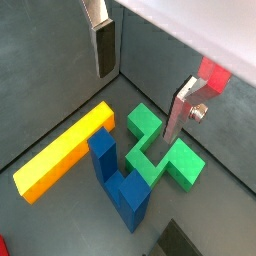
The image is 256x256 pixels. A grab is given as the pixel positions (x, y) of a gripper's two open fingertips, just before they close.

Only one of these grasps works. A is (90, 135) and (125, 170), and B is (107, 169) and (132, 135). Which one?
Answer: A

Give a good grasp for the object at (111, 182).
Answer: [[92, 191], [128, 143]]

